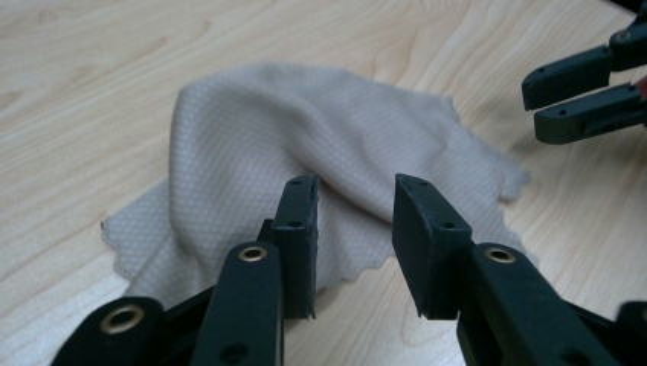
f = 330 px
Depth comparison between pixel (368, 284) and pixel (601, 22): which is farther? Answer in JSON.
Answer:
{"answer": "pixel (601, 22)"}
Roughly how far is pixel (157, 182) from pixel (411, 313) in the actual scene in cm? Answer in JSON.
Answer:
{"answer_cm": 13.1}
Please tell me the depth of pixel (63, 92) as seen from the camera. In cm, please. Answer in JSON.
Answer:
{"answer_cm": 18.0}
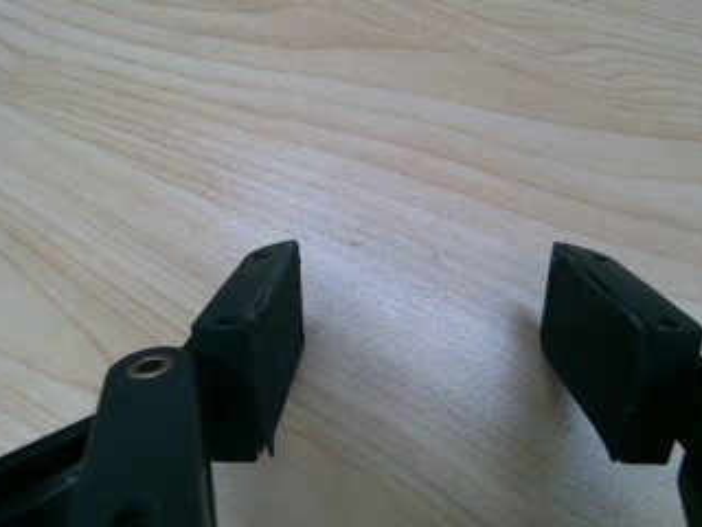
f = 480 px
Depth comparison between pixel (12, 174) and pixel (264, 312): which is farther? Answer in JSON.
Answer:
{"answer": "pixel (12, 174)"}
Roughly how far is pixel (264, 312) from pixel (358, 185) in the actual scene in cm? Answer in JSON.
Answer:
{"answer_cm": 6.5}
Please tell me the depth of pixel (220, 398) as seen from the camera. In cm, please. Answer in JSON.
Answer:
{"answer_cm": 6.9}
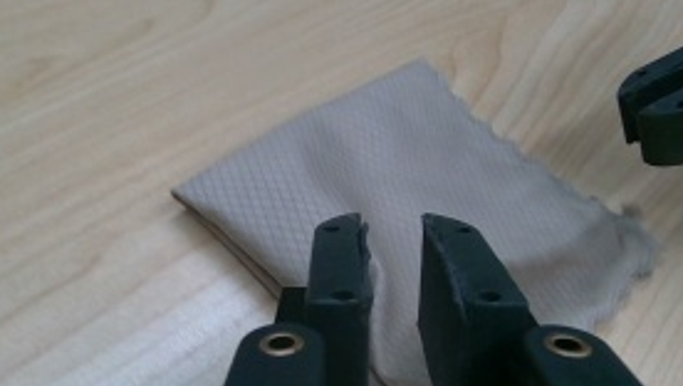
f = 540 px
Depth comparison between pixel (681, 290) and pixel (241, 60): which is farther? Answer in JSON.
Answer:
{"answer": "pixel (241, 60)"}
Roughly how far is pixel (87, 144) from pixel (241, 60) in the actual scene in cm? Answer in JSON.
Answer:
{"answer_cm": 7.6}
Please tell me the depth of pixel (23, 191) as seen from the camera. In cm, please. Answer in JSON.
Answer:
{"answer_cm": 17.2}
